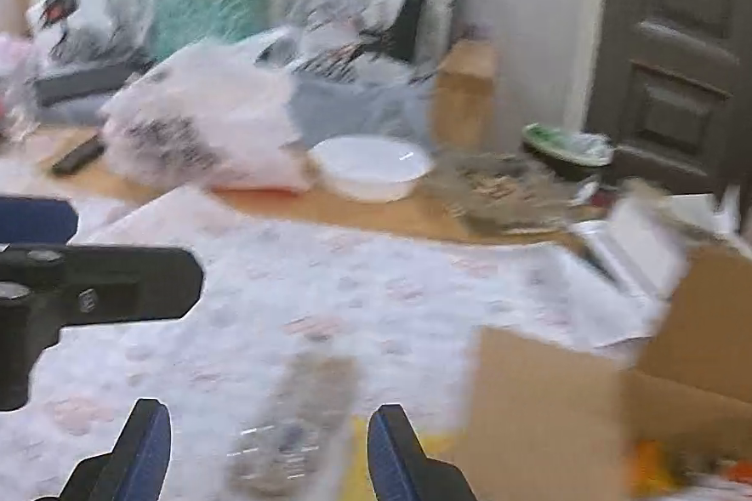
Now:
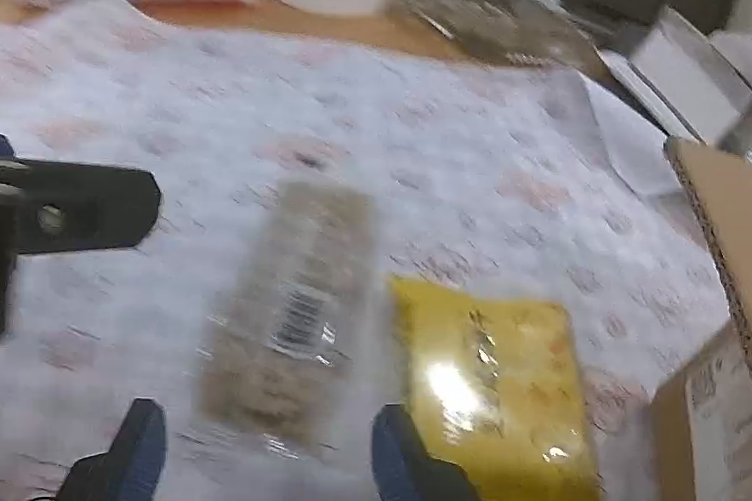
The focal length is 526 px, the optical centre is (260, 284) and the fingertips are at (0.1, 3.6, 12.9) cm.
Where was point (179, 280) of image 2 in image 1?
[222, 411]
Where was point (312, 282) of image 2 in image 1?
[306, 417]
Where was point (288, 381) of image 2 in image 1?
[283, 474]
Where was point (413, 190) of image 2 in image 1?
[394, 356]
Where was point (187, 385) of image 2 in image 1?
[220, 473]
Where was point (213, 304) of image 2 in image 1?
[239, 428]
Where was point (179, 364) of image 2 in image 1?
[216, 461]
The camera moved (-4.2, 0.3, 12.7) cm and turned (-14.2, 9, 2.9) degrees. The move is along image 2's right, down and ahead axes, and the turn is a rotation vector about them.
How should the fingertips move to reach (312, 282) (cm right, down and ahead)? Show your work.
In image 1: (306, 417)
Lens distortion: small
Corrected for the turn = (306, 417) rotated by (14.2, -9, -2.9) degrees = (226, 283)
Parallax in x = 226 - 312 = -86 px
Pixels from centre = 226 - 260 = -34 px
Depth = (focal length · move right - pixels from centre · move ahead) / parallax = (526 · (-4.2) - (-34) · 12.7) / (-86) = (-2209.2 - (-431.8)) / (-86) = -1777.4 / (-86) = 20.7 cm
Right of the camera = (x - centre x) · depth / focal length = (312 - 260) · 20.7 / 526 = 2.0 cm
Down from the camera = (y - centre y) · depth / focal length = (282 - 284) · 20.7 / 526 = -0.1 cm
From the fingertips = (right, down, depth) - fingertips = (2.0, -0.1, 20.7) - (0.1, 3.6, 12.9) = (1.9, -3.7, 7.8) cm
Between the fingers? no
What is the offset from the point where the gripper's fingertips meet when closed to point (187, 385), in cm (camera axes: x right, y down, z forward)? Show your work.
In image 1: (220, 473)
Lens distortion: too large to triangulate
Estimated depth ≈ 17.6 cm
Right of the camera = (x - centre x) · depth / focal length = (187 - 260) · 17.6 / 526 = -2.4 cm
Down from the camera = (y - centre y) · depth / focal length = (385 - 284) · 17.6 / 526 = 3.4 cm
From the fingertips = (right, down, depth) - fingertips = (-2.4, 3.4, 17.6) - (0.1, 3.6, 12.9) = (-2.5, -0.2, 4.7) cm
Between the fingers? no
